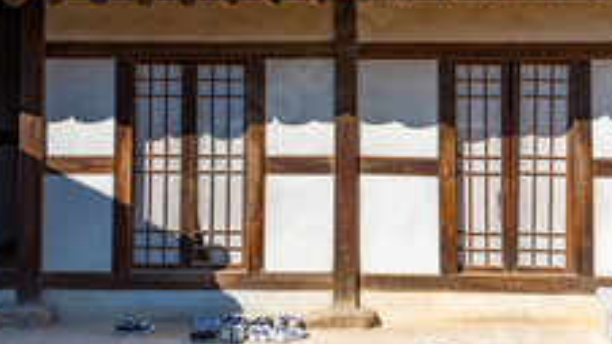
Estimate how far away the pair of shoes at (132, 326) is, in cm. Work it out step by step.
Opposite edges: (114, 328), (155, 325)
Physical size: about 35.3 cm
Size in pixels = sqrt((155 - 114)^2 + (328 - 325)^2) = 41 px
Focal length: about 820 px
Depth = focal length * physical size / size in pixels = 820 * 35.3 / 41 = 706.0 cm
